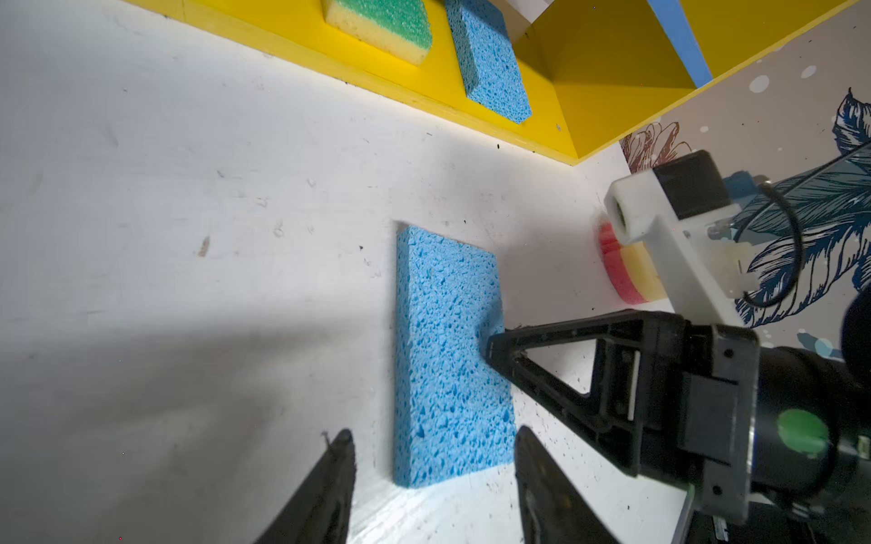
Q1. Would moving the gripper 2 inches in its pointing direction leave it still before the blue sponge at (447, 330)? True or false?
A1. True

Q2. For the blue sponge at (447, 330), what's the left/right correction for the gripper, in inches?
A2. right: 0.3

